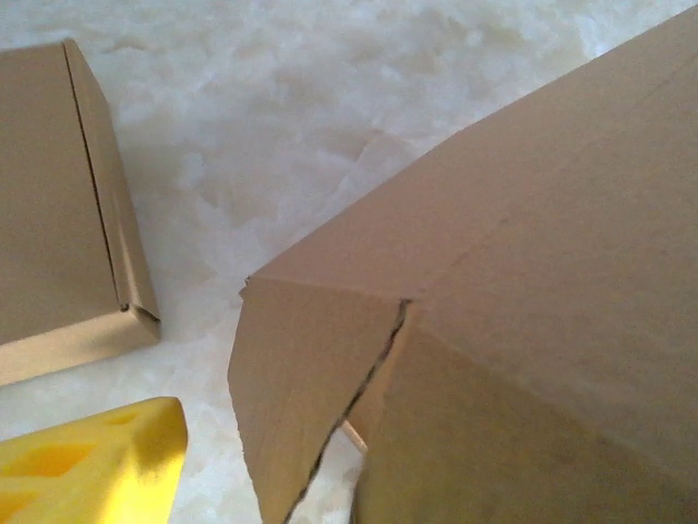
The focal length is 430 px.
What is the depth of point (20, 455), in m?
0.067
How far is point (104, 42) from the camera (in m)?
0.286
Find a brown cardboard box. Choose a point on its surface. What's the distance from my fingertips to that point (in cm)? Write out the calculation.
Where the fingertips would meet: at (345, 422), depth ~ 9.4 cm
Brown cardboard box: at (79, 305), depth ~ 18.6 cm
Ahead = object depth - fingertip depth = 18.6 - 9.4 = 9.2 cm
Right of the fingertips ~ -11.6 cm
Down from the fingertips ~ -1.7 cm
Total distance = sqrt(ahead**2 + right**2 + down**2) = sqrt(9.2**2 + (-11.6)**2 + (-1.7)**2) = 14.9 cm
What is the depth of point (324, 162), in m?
0.282
